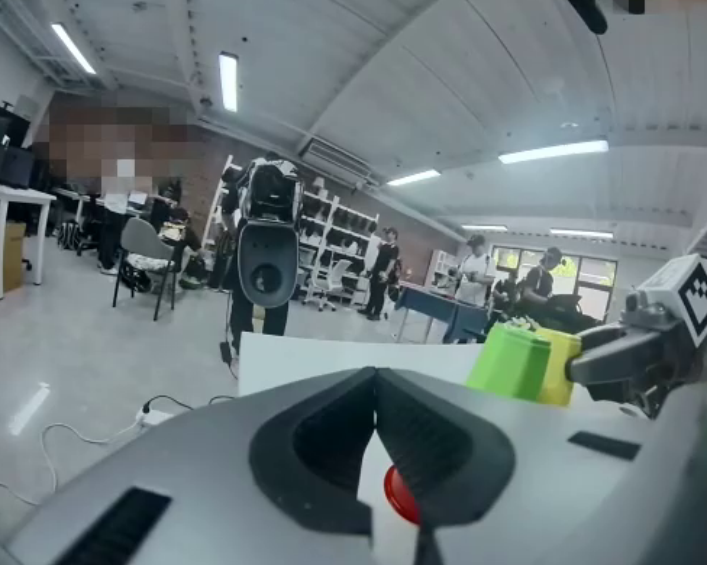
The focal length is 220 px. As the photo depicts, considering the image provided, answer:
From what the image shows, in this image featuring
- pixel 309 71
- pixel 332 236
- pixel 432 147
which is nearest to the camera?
pixel 309 71

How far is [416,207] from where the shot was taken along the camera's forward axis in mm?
4659

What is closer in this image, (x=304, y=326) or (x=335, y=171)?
(x=304, y=326)

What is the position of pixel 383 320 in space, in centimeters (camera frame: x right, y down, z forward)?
(52.7, 69.4, 389.2)

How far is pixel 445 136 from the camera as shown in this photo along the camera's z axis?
245.7cm

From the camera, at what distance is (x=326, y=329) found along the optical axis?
2.77m

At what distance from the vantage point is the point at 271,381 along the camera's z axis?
0.26 metres

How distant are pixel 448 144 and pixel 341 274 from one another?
102.65 inches

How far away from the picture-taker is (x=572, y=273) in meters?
3.38

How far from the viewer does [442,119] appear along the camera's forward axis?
214.4 cm

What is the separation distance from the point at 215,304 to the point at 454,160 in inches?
152.66

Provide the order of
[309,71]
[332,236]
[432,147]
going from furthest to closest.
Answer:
1. [332,236]
2. [432,147]
3. [309,71]

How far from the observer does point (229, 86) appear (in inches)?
72.93

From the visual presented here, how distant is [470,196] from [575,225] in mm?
2263

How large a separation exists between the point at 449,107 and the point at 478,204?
2.81 m

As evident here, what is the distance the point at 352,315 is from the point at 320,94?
335.5 centimetres

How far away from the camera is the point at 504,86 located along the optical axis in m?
1.30

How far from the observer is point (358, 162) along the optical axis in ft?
12.64

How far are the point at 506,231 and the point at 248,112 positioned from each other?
219.40 inches

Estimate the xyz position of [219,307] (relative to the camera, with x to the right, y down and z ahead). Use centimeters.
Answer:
(-154.6, 30.8, 235.7)

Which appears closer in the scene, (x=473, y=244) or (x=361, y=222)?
(x=473, y=244)

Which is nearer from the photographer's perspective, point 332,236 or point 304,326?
point 304,326

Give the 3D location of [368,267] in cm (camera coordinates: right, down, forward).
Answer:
(31.0, -31.0, 445.6)
